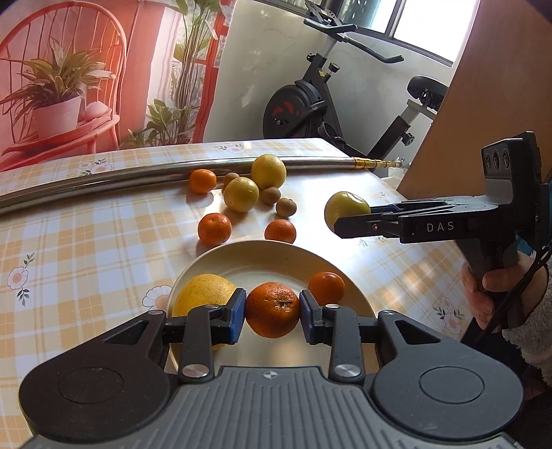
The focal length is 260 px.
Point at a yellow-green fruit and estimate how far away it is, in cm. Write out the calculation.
Pixel: (241, 193)
Opposite edges: (227, 208), (254, 181)
Span in the image = √((254 − 227)² + (208 − 181)²) = 38 px
True span ≈ 4.8 cm
Distance from the camera = focal length × true span / span in the image = 260 × 4.8 / 38 = 32.8 cm
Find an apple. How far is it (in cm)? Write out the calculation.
Pixel: (345, 207)
Opposite edges: (324, 219), (361, 198)
Span in the image = √((361 − 324)² + (219 − 198)²) = 43 px
True span ≈ 4.0 cm
Distance from the camera = focal length × true span / span in the image = 260 × 4.0 / 43 = 24.2 cm
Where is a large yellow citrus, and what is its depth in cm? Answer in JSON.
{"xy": [268, 170], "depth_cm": 37.2}
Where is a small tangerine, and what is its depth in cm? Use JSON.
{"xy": [326, 283], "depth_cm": 24.2}
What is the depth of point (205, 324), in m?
0.088
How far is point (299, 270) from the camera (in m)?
0.279
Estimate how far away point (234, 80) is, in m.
1.289
